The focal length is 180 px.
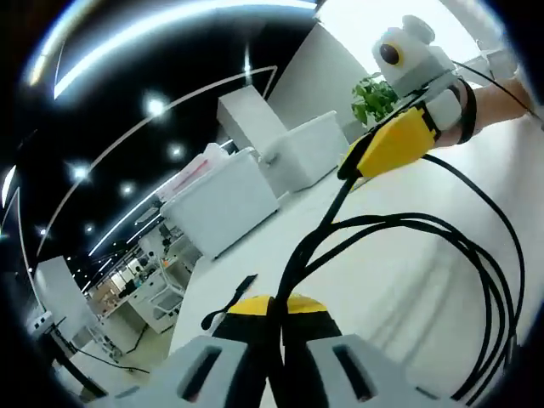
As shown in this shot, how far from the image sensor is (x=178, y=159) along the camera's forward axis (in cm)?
409.1

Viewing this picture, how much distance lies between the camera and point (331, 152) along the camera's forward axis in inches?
30.26

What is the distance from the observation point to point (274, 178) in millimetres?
891

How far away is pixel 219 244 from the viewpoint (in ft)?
2.065

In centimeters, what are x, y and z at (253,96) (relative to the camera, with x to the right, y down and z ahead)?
(-45.1, -201.4, 280.5)

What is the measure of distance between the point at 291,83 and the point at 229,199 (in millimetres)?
3503

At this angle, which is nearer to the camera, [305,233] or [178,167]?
[305,233]

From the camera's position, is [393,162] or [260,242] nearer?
[393,162]

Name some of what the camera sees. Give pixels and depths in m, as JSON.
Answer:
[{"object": "white desktop", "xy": [391, 297], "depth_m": 0.114}]

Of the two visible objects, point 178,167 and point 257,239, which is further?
point 178,167

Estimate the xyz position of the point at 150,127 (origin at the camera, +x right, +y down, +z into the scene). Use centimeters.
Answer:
(-230.9, -143.7, 237.3)

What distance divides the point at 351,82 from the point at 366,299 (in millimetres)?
2954

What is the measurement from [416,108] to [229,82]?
3.676 m

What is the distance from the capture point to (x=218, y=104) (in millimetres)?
2777

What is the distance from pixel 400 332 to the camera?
80 millimetres

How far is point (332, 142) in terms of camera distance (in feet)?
2.528

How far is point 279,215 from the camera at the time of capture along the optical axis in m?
0.641

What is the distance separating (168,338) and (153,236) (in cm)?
453.8
